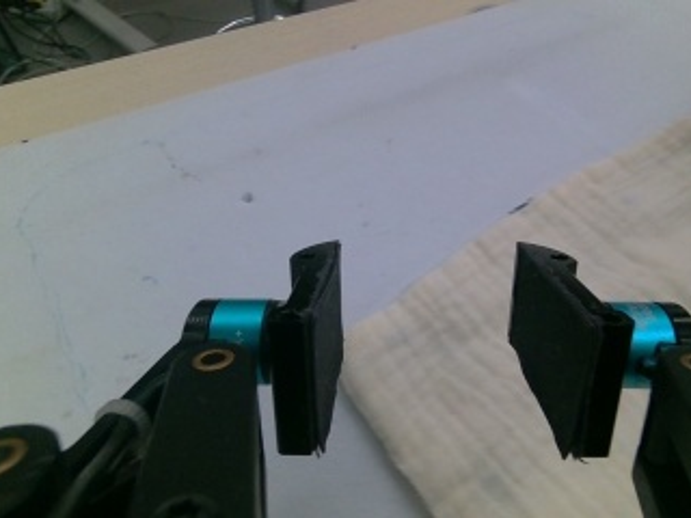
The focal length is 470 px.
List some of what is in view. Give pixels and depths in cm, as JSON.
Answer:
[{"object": "cloth", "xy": [681, 249], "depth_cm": 21.8}]

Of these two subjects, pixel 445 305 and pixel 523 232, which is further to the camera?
pixel 523 232

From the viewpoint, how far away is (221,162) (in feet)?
0.807

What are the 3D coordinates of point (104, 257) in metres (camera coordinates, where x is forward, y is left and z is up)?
(0.209, 0.103, 0.000)

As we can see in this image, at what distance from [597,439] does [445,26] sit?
33.4cm

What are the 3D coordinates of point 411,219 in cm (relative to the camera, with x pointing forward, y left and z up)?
(22.6, -3.2, 1.9)

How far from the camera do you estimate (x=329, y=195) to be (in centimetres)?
23.4

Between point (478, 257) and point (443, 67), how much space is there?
0.517 ft

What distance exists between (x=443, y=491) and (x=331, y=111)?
0.681 ft

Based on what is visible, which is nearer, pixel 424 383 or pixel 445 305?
pixel 424 383

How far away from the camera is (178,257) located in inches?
8.26

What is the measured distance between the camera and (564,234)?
222mm

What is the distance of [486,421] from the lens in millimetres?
168

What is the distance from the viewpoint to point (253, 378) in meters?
0.067

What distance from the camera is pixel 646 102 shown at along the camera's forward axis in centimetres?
29.1

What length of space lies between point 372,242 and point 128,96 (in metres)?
0.181

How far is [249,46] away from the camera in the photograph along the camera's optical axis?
1.068 feet

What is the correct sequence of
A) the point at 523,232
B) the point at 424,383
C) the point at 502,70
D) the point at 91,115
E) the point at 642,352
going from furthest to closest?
the point at 502,70 → the point at 91,115 → the point at 523,232 → the point at 424,383 → the point at 642,352
